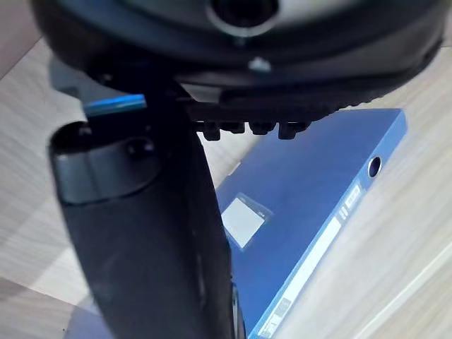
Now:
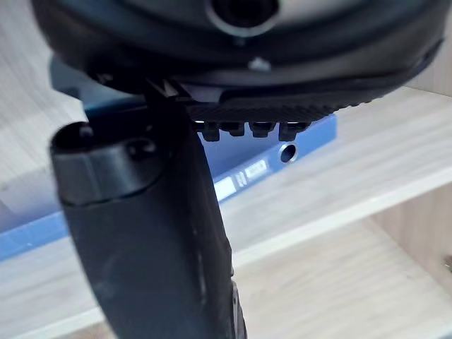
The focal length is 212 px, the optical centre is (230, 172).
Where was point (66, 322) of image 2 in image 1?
out of view
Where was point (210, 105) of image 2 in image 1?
on the gripper
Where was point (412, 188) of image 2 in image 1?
out of view
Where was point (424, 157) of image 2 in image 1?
out of view
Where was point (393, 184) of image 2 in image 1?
out of view
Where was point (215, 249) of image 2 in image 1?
on the gripper
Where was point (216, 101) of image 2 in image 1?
on the gripper
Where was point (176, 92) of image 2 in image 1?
on the gripper
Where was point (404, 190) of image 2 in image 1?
out of view
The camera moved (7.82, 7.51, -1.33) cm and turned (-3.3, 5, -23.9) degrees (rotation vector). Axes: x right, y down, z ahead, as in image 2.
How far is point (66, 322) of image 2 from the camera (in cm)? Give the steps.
Same point in image 1: out of view, so can't triangulate
Depth ≈ 16.9 cm
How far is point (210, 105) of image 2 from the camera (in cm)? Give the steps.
Same point in image 1: it moves with the camera, so can't triangulate
Depth ≈ 6.7 cm
